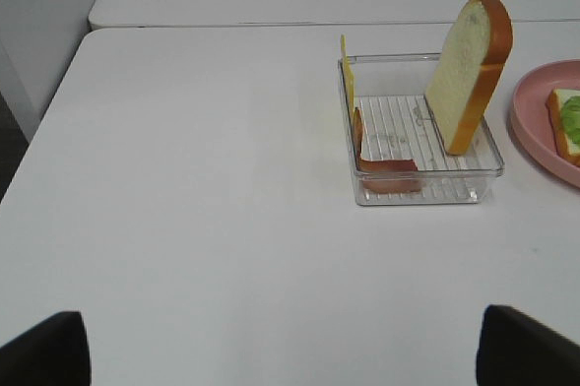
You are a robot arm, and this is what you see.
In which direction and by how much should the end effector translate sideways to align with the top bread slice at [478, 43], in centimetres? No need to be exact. For the top bread slice at [478, 43]: 18 centimetres right.
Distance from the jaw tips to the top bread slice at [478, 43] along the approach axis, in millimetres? About 371 millimetres, forward only.
